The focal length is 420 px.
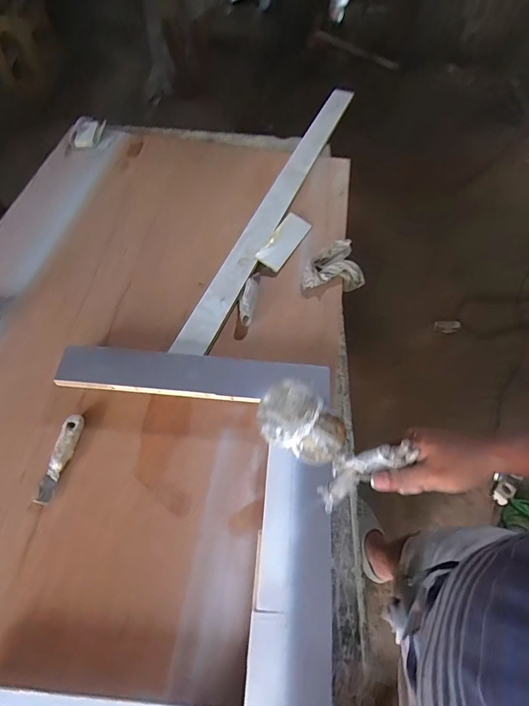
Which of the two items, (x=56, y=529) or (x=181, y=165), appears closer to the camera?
(x=56, y=529)

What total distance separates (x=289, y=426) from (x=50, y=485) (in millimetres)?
463

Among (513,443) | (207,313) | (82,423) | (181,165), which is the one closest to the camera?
(513,443)

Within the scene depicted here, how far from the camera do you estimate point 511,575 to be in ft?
1.124

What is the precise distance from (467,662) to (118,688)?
1.506ft

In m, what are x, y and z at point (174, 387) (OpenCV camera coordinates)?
(-0.160, 0.061, 0.749)

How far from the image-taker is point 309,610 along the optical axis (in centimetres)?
56.6

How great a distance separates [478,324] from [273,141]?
1.191 m

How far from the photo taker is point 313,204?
106.5 cm

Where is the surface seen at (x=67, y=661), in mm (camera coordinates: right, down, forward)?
(-266, 416, 567)

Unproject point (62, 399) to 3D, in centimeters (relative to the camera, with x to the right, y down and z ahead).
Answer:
(-37.1, 8.5, 77.2)

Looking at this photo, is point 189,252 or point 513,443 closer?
point 513,443

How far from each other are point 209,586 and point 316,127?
3.838ft

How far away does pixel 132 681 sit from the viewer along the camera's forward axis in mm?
556

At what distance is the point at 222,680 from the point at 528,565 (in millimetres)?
425

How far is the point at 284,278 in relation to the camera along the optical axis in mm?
947

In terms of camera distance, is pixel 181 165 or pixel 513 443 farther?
pixel 181 165

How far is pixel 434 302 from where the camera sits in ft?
5.832

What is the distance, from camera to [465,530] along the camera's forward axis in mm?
644

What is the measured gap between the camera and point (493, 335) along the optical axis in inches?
71.24

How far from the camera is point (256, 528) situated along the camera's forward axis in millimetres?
659

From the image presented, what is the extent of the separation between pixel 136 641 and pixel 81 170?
106.4 centimetres

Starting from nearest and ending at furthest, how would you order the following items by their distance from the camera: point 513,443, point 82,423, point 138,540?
point 513,443 → point 138,540 → point 82,423
